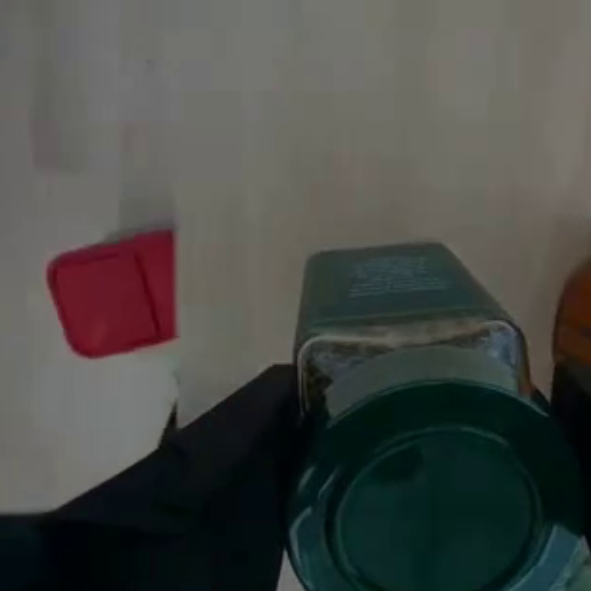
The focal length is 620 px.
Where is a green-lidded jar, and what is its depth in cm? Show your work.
Pixel: (434, 513)
Edge pixels: (311, 434), (561, 434)
Apparent size = 561 - 311 = 250 px
Real size ≈ 3.4 cm
Distance from the camera = focal length · real size / apparent size = 620 · 3.4 / 250 = 8.4 cm
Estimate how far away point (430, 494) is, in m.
0.086
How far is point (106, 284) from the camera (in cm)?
26.0
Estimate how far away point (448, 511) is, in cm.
8.7
